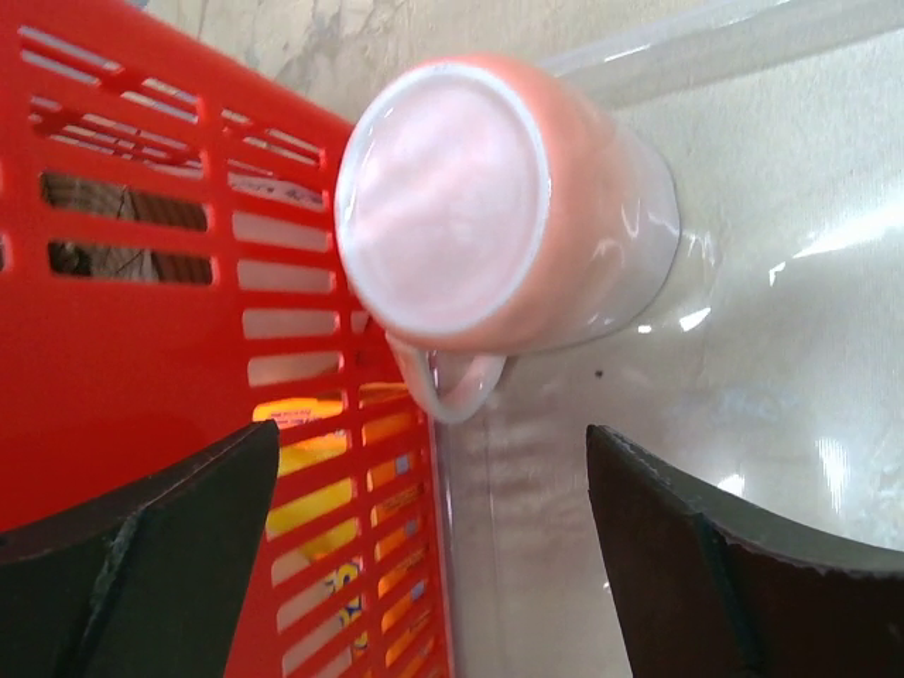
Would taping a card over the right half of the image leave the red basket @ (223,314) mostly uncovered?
yes

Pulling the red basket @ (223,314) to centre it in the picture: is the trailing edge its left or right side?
left

